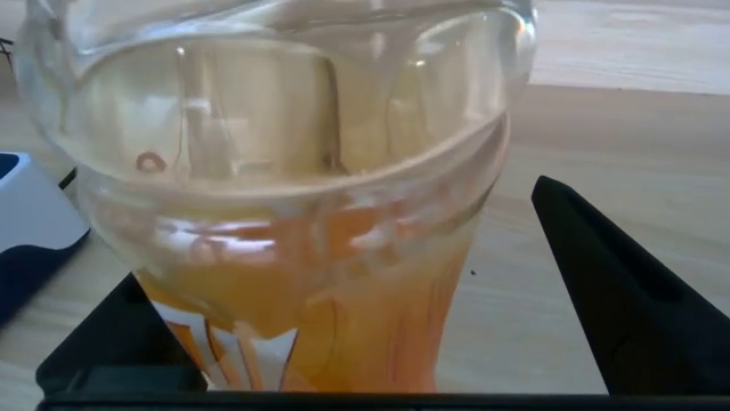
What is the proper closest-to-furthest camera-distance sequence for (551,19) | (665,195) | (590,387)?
(590,387), (665,195), (551,19)

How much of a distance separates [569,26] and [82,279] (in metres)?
0.468

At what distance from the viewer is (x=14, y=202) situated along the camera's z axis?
205 mm

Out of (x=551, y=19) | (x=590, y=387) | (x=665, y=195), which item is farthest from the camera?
(x=551, y=19)

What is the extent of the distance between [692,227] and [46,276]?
42.7 centimetres

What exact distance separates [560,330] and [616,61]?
1.057 feet

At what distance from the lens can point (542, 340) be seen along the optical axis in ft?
0.650

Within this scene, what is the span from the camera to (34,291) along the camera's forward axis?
8.78 inches

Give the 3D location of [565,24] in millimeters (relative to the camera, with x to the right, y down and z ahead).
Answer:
(201, -179, 372)

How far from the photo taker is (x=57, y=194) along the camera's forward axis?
9.11 inches

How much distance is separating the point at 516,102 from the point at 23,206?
1.342 feet

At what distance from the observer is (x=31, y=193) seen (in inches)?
8.44

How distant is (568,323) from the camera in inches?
8.06

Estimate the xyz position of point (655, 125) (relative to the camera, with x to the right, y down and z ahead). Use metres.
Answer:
(0.274, -0.073, 0.349)

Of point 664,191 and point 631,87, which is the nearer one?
point 664,191

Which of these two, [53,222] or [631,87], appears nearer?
[53,222]

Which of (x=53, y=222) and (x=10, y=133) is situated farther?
(x=10, y=133)

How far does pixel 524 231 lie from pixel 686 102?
277mm

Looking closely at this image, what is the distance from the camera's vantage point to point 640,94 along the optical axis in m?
0.392

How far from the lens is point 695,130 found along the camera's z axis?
34.0 cm

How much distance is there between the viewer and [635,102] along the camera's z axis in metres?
0.380

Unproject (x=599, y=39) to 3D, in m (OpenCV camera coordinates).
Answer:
(0.238, -0.165, 0.375)

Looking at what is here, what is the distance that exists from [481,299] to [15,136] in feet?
1.565
